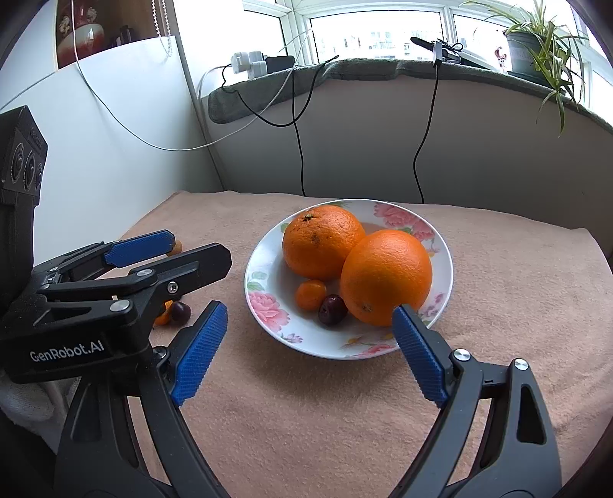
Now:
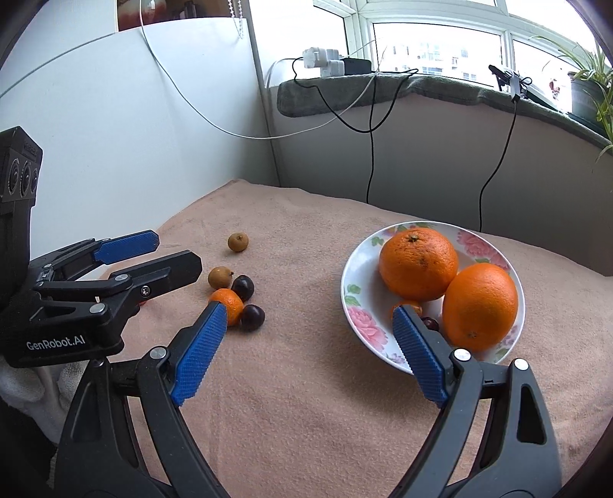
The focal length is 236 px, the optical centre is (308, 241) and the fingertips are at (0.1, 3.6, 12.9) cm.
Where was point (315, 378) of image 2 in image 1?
[231, 364]
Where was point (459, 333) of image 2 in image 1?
[355, 308]
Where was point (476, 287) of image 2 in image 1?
[364, 255]
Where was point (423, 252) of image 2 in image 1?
[315, 229]
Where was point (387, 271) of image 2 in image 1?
[286, 253]
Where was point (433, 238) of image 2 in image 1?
[329, 214]
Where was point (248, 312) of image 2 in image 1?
[174, 309]
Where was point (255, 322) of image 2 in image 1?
[182, 318]
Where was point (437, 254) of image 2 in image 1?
[330, 229]
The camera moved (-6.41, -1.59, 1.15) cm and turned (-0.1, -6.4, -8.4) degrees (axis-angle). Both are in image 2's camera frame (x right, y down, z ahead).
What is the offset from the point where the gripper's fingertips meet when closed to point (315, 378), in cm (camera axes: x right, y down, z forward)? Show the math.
Match in image 1: (231, 364)
Lens distortion: too large to triangulate
Depth ≈ 16.3 cm
Right of the camera ≈ 0.6 cm
Down from the camera ≈ 10.8 cm
From the fingertips = (right, down, depth) − fingertips = (0.6, 10.8, 16.3) − (0.1, 3.6, 12.9) = (0.5, 7.2, 3.4) cm
Between the fingers? no
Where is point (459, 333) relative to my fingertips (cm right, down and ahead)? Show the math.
Match in image 1: (355, 308)
Lens distortion: too large to triangulate
Depth ≈ 12.7 cm
Right of the camera ≈ 10.3 cm
Down from the camera ≈ 6.3 cm
From the fingertips = (right, down, depth) − fingertips = (10.3, 6.3, 12.7) − (0.1, 3.6, 12.9) = (10.2, 2.7, -0.2) cm
Between the fingers? no
